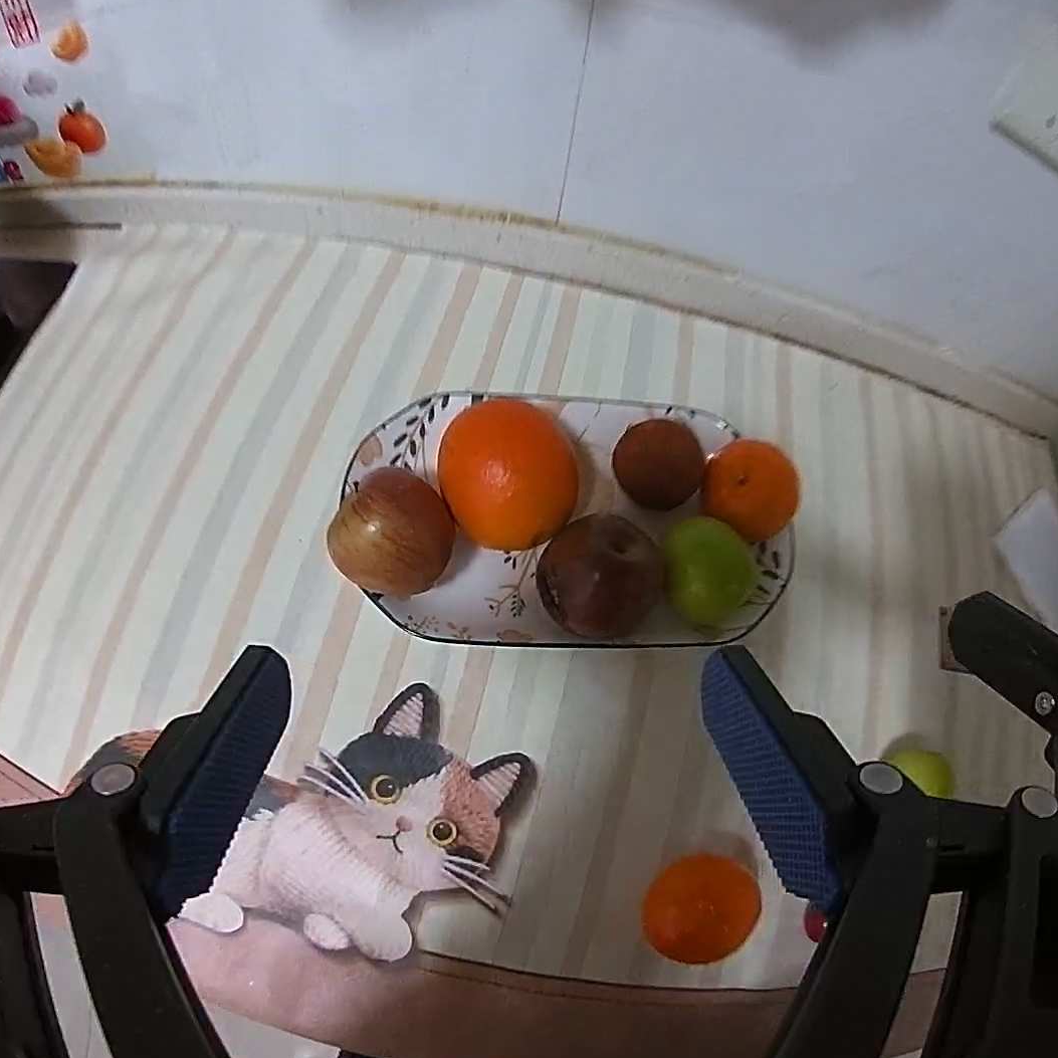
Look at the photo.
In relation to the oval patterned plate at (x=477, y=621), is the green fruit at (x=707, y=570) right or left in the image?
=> right
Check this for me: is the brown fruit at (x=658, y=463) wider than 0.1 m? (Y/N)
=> N
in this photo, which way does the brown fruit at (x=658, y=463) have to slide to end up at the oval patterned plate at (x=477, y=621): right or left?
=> left
